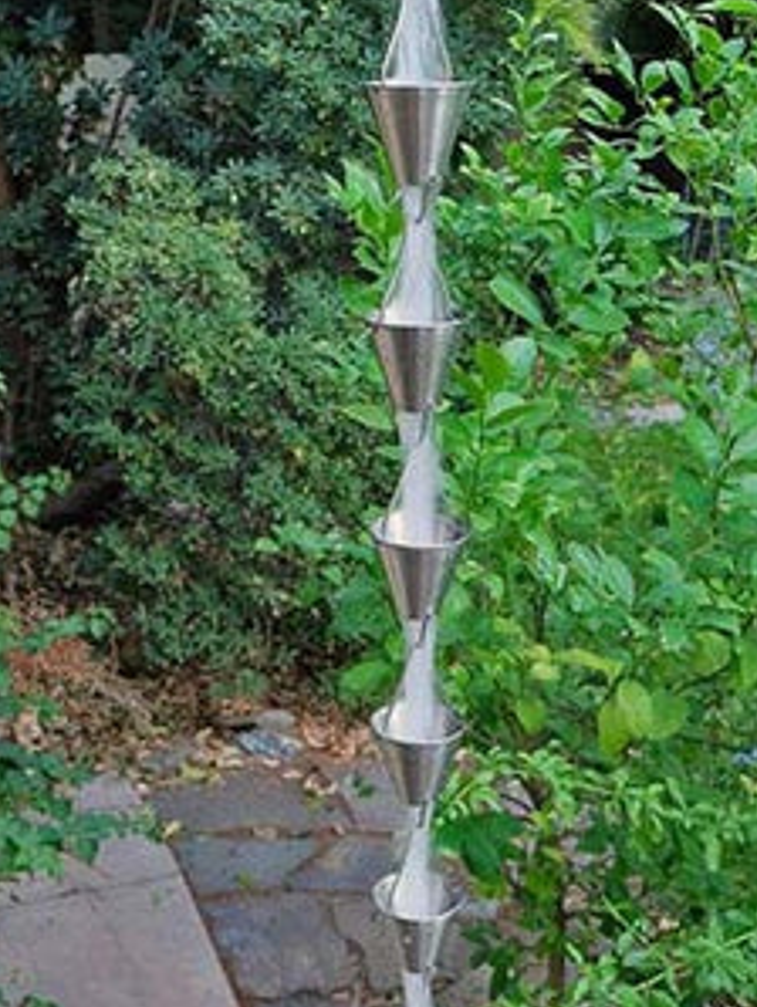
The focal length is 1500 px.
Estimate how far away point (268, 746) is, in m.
3.486
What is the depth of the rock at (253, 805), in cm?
320.9
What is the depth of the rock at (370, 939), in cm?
273.2
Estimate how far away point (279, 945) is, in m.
2.697
